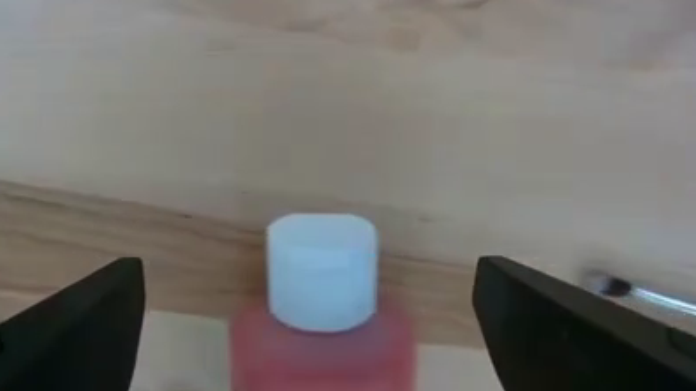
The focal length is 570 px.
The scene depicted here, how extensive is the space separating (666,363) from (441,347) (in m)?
0.125

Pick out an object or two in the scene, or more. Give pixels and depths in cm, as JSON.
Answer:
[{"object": "white cap", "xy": [319, 268], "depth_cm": 13.5}]

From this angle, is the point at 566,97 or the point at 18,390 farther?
the point at 566,97

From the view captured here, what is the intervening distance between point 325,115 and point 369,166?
0.065 feet

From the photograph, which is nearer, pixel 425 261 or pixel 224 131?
pixel 224 131

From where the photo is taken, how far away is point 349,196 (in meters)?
0.168

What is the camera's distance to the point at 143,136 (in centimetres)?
15.1

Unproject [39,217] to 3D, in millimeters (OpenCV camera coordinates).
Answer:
(-88, 6, 153)

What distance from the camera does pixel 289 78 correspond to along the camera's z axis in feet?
0.504

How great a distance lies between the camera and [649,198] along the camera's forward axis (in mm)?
187

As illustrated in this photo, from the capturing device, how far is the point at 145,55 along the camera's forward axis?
0.473ft

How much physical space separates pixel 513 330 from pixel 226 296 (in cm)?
9.8

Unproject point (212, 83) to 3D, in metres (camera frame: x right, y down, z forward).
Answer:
(-0.037, -0.030, 0.150)

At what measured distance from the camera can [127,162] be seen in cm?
15.3

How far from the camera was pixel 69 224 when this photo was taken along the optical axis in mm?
155

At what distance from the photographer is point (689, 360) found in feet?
0.239

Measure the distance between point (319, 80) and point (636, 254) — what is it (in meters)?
0.115

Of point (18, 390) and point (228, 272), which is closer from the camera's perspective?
point (18, 390)
